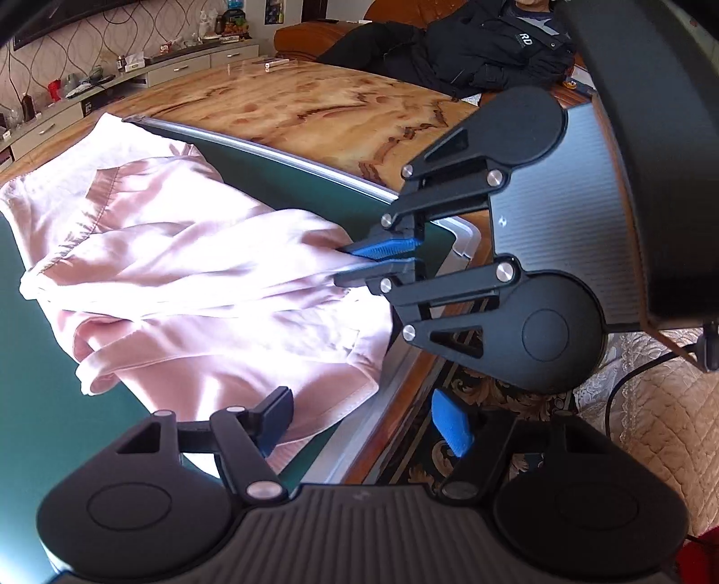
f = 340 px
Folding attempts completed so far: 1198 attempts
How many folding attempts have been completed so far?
1198 attempts
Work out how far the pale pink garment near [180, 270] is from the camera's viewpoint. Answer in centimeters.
Around 17.9 cm.
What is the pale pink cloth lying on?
The pale pink cloth is lying on a dark green board with a silver-grey edge.
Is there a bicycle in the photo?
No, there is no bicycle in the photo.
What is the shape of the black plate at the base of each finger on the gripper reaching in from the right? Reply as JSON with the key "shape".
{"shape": "rounded"}
